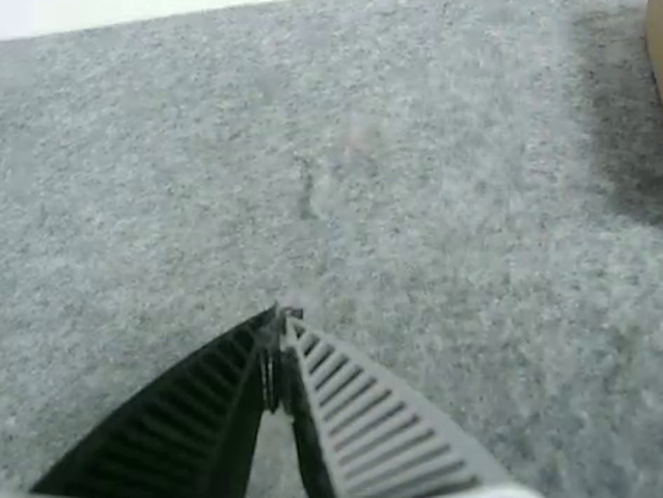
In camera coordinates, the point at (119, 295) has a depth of 11 inches.
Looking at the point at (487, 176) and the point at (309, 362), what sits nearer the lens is the point at (309, 362).
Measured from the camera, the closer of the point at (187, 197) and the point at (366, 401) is the point at (366, 401).
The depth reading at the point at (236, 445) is 4 inches.
